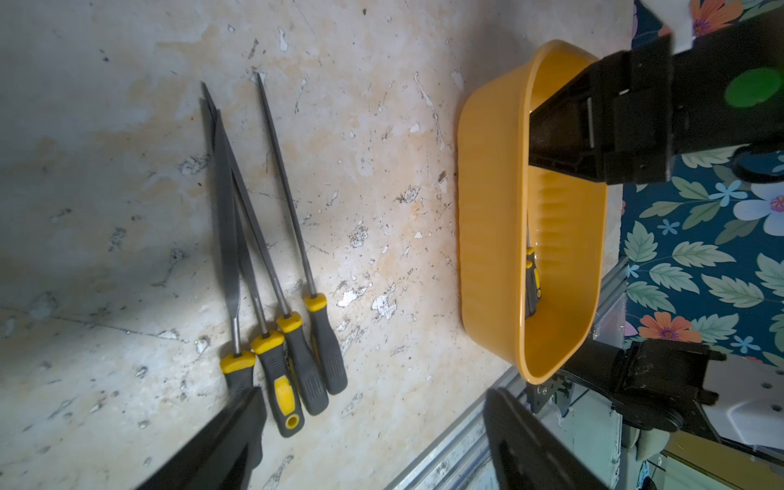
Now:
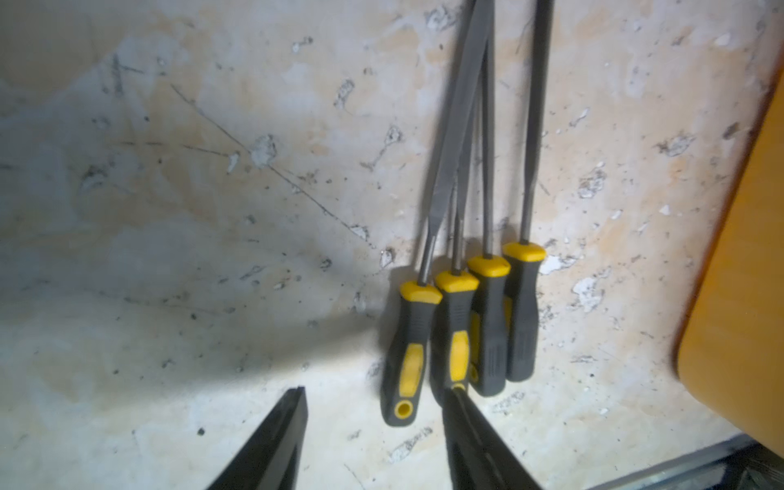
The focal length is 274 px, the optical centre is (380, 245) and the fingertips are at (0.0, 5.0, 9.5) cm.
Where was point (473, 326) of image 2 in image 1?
[290, 369]
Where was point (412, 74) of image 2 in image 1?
[179, 208]
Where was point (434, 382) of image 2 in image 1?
[276, 420]
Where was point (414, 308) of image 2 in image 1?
[232, 377]
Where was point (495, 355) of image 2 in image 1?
[312, 383]
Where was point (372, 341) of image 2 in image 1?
[212, 411]
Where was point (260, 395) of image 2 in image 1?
out of view
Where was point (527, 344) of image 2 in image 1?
[334, 365]
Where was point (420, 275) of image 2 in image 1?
[235, 348]
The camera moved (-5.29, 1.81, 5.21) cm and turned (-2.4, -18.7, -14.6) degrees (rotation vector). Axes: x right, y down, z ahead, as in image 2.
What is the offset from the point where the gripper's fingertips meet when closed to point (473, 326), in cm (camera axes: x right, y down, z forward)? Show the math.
Same point in image 1: (290, 369)
Lens distortion: small
With the camera's turn undone = (290, 369) rotated by (2.4, 18.7, 14.6) degrees = (358, 334)
Shift in x = 358 − 473 = -115 px
Pixels from centre = 358 − 380 = -22 px
Depth = (focal length × move right − pixels from centre × move ahead) / shift = (274 × (-5.29) − (-22) × 5.21) / (-115) = (-1449.46 − (-114.62)) / (-115) = -1334.84 / (-115) = 11.6 cm
Right of the camera ≈ 3.9 cm
Down from the camera ≈ 3.2 cm
Offset = (right, down, depth) − fingertips = (3.9, 3.2, 11.6) − (0.0, 5.0, 9.5) = (3.9, -1.8, 2.1) cm
Between the fingers? no
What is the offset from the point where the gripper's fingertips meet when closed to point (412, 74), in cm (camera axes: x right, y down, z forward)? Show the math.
Same point in image 1: (179, 208)
Lens distortion: small
With the camera's turn undone = (179, 208) rotated by (2.4, 18.7, 14.6) degrees = (305, 170)
Shift in x = 305 − 412 = -107 px
Pixels from centre = 305 − 380 = -75 px
Depth = (focal length × move right − pixels from centre × move ahead) / shift = (274 × (-5.29) − (-75) × 5.21) / (-107) = (-1449.46 − (-390.75)) / (-107) = -1058.71 / (-107) = 9.9 cm
Right of the camera ≈ 1.1 cm
Down from the camera ≈ -5.8 cm
Offset = (right, down, depth) − fingertips = (1.1, -5.8, 9.9) − (0.0, 5.0, 9.5) = (1.1, -10.8, 0.4) cm
Between the fingers? no
